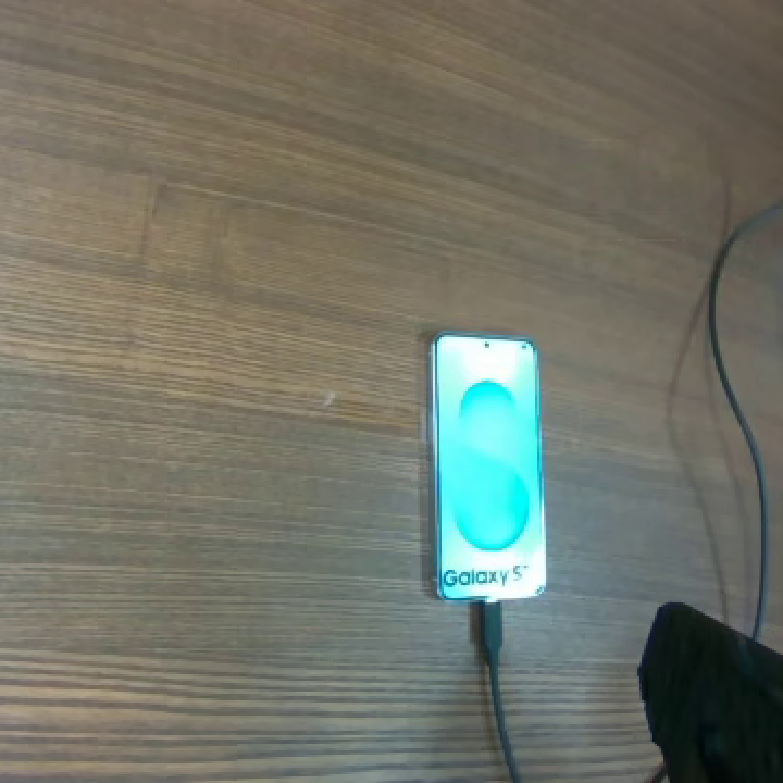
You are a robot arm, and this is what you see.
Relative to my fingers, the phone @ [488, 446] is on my right.
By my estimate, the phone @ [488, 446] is 393 millimetres from the camera.
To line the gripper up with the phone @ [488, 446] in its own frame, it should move 100 millimetres right and 128 millimetres down.
